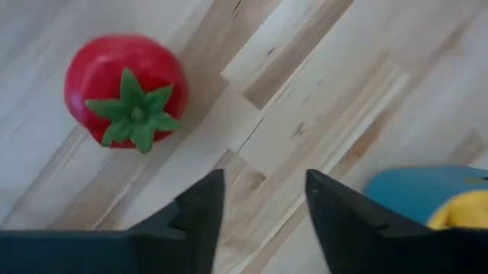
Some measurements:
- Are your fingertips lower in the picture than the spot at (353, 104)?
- yes
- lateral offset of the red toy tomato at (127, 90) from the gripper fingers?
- 6.9 centimetres left
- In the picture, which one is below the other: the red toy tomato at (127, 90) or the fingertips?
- the fingertips
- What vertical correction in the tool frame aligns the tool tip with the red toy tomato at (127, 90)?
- 3.6 centimetres up
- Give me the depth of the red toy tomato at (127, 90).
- 12.3 centimetres
